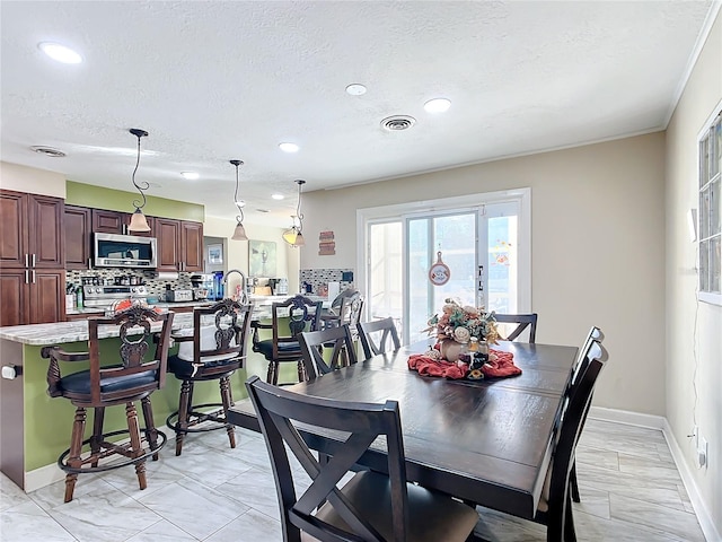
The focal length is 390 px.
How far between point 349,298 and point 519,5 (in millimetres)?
2554

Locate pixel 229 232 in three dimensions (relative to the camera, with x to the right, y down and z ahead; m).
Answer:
(-2.72, -0.81, 8.16)

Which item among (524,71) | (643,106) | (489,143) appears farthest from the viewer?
(489,143)

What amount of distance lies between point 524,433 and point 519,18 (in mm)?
1729

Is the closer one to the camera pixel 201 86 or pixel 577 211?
pixel 201 86

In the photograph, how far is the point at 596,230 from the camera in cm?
338

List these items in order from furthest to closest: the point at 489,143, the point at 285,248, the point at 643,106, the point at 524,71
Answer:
the point at 285,248
the point at 489,143
the point at 643,106
the point at 524,71

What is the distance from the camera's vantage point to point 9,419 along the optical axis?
2.43 meters

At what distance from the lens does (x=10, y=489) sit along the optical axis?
2328 mm

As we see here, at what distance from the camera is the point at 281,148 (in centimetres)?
356

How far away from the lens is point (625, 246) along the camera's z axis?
3.26 m

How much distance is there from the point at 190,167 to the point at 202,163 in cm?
25

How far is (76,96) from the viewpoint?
251 cm

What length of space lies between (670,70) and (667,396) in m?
2.37

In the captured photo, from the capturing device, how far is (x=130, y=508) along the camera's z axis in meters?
2.13

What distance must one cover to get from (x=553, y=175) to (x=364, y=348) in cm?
248

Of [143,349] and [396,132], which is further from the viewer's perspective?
[396,132]

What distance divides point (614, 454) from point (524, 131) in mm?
2468

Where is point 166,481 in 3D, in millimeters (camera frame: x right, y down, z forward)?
(-1189, 1286, 2408)

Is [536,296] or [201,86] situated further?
[536,296]

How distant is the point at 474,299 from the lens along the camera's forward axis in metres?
4.06

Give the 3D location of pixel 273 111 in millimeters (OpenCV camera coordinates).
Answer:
(-612, -1118, 2760)

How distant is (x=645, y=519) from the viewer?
2.00m
